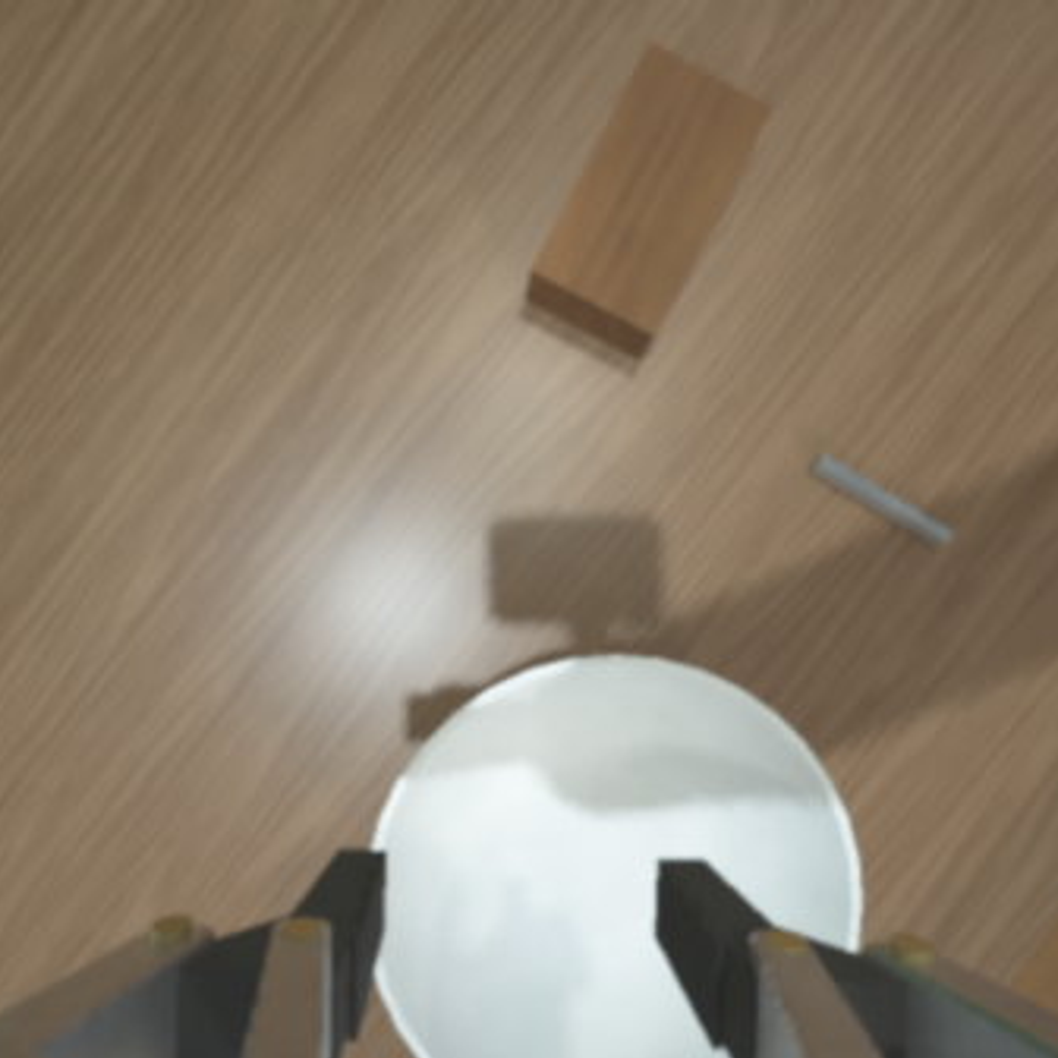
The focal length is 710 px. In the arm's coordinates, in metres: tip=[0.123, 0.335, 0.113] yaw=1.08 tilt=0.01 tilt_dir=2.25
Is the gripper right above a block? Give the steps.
Block: pixel (647, 199)
Spot straight below the gripper: (491, 728)
Gap right in the picture: about 0.049 m
Gap up in the picture: about 0.194 m
Picture right, in the arm's axes = (cos(yaw), sin(yaw)) = (cos(1.08), sin(1.08)) = (0.471, 0.882)
Picture up, in the arm's axes = (-sin(yaw), cos(yaw)) = (-0.882, 0.471)
Move = gap right * picture right + gap up * picture up = 0.049 * (0.471, 0.882) + 0.194 * (-0.882, 0.471) = (-0.148, 0.135) m
New position = tip + move = (0.123, 0.335) + (-0.148, 0.135) = (-0.025, 0.470) m
Distance to move = sqrt((-0.148)^2 + 0.135^2) = 0.200 m
Lined up (within 0.02 m)? 0.200 >= 0.02, so no
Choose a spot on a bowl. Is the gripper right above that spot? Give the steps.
Bowl: pixel (568, 892)
Spot straight below the gripper: (491, 728)
Gap right in the picture: about 0.034 m
Gap up in the picture: about -0.069 m
Picture right, in the arm's axes = (cos(yaw), sin(yaw)) = (cos(1.08), sin(1.08)) = (0.471, 0.882)
Picture up, in the arm's axes = (-sin(yaw), cos(yaw)) = (-0.882, 0.471)
Move = gap right * picture right + gap up * picture up = 0.034 * (0.471, 0.882) + (-0.069) * (-0.882, 0.471) = (0.077, -0.003) m
New position = tip + move = (0.123, 0.335) + (0.077, -0.003) = (0.200, 0.332) m
Distance to move = sqrt(0.077^2 + (-0.003)^2) = 0.077 m
Lined up (within 0.02 m)? 0.077 >= 0.02, so no
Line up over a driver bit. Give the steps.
Driver bit: pixel (880, 502)
Spot straight below the gripper: (491, 728)
Gap right in the picture: about 0.151 m
Gap up in the picture: about 0.091 m
Picture right, in the arm's axes = (cos(yaw), sin(yaw)) = (cos(1.08), sin(1.08)) = (0.471, 0.882)
Picture up, in the arm's axes = (-sin(yaw), cos(yaw)) = (-0.882, 0.471)
Move = gap right * picture right + gap up * picture up = 0.151 * (0.471, 0.882) + 0.091 * (-0.882, 0.471) = (-0.009, 0.176) m
New position = tip + move = (0.123, 0.335) + (-0.009, 0.176) = (0.114, 0.511) m
Distance to move = sqrt((-0.009)^2 + 0.176^2) = 0.176 m
Lined up already (within 0.02 m)? 0.176 >= 0.02, so no
